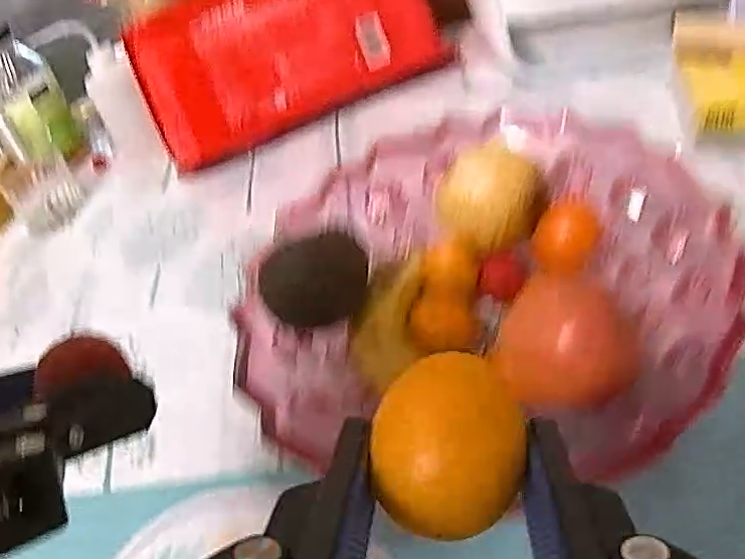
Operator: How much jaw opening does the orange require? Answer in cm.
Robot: Approx. 2.9cm.
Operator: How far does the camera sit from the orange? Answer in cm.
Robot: Approx. 10.3cm.
